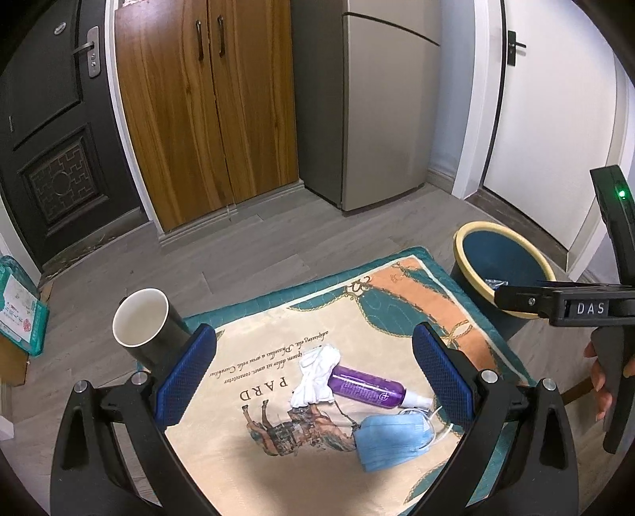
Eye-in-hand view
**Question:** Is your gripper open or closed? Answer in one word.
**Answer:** Open

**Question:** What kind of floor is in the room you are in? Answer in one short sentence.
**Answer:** The floor is grey with a wood-plank look.

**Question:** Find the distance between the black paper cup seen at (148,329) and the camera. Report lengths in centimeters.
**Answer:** Seen from the camera, the black paper cup seen at (148,329) lies at a depth of 23.5 cm.

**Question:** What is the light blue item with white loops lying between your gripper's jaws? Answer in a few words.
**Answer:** A disposable face mask

